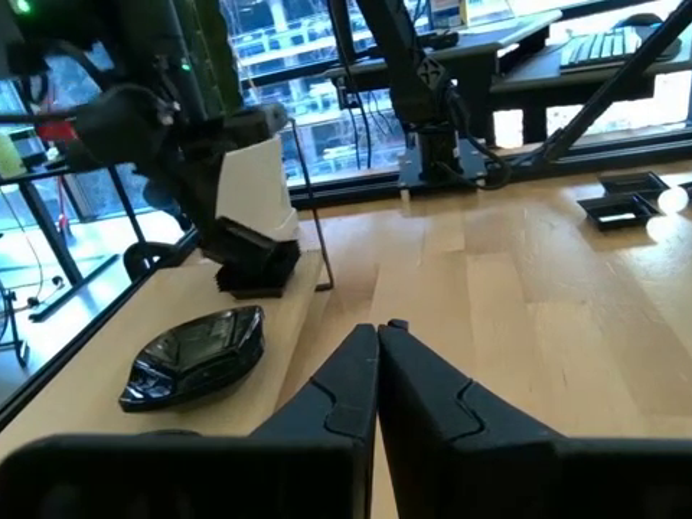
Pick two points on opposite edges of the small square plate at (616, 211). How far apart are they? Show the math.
Physical size ≈ 6.8 cm
Edges: (590, 216), (653, 206)
Size in pixels = √((653 - 590)² + (216 - 206)²) = 64 px
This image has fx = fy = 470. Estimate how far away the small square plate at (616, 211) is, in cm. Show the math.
Depth = focal length × physical size / size in pixels = 470 × 6.8 / 64 = 49.9 cm
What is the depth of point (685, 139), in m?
0.639
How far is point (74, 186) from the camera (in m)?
3.585
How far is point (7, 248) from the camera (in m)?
3.486
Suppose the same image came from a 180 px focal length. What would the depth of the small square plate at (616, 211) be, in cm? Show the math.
Depth = focal length × physical size / size in pixels = 180 × 6.8 / 64 = 19.1 cm
